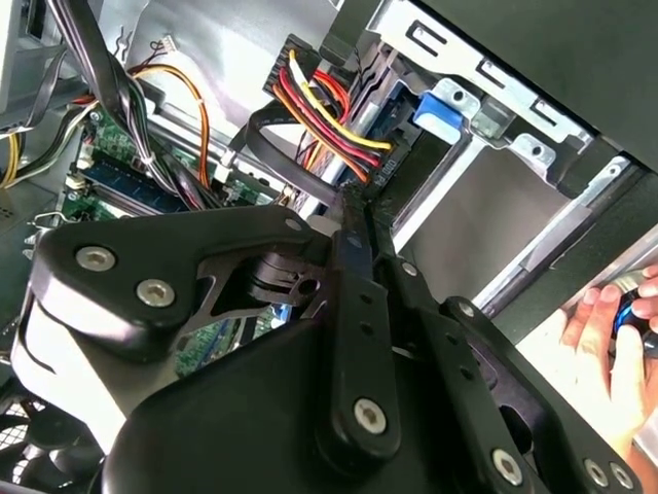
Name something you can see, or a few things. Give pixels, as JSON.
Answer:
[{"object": "black flat disk wire", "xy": [279, 154]}]

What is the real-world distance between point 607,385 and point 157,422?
406 millimetres

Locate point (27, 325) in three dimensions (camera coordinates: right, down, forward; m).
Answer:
(-0.053, 0.014, 0.071)

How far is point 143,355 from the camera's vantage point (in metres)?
0.068

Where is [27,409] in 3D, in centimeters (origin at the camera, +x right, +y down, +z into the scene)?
(-24.1, 13.2, 32.4)

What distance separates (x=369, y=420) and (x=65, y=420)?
14.03 inches

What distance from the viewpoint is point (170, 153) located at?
0.807ft

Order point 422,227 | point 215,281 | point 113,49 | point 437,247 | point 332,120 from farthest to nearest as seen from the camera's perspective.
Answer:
point 422,227 → point 437,247 → point 113,49 → point 332,120 → point 215,281

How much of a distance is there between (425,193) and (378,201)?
18mm

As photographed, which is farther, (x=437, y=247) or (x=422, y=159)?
(x=437, y=247)

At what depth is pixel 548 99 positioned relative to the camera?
0.126 m

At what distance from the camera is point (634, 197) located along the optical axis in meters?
0.137

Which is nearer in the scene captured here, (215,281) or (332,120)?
(215,281)

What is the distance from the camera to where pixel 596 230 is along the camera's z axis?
143 millimetres

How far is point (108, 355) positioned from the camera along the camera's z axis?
6.6 cm

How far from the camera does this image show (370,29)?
0.120m

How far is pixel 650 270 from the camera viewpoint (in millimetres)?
337

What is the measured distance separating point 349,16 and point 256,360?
9.9 cm
